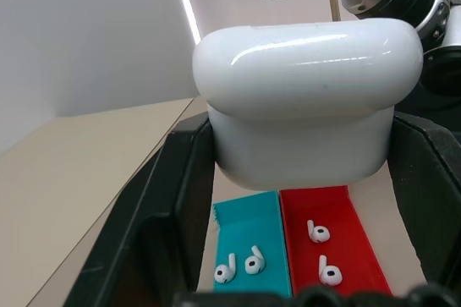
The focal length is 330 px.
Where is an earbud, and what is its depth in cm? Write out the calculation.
Location: (225, 273)
Endpoints: (216, 281), (235, 262)
Size in pixels = √((235 − 216)² + (281 − 262)²) = 27 px
Real size ≈ 2.2 cm
Depth = focal length × real size / size in pixels = 330 × 2.2 / 27 = 26.9 cm
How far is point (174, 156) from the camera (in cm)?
7.3
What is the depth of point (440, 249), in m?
0.067
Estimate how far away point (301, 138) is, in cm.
8.9
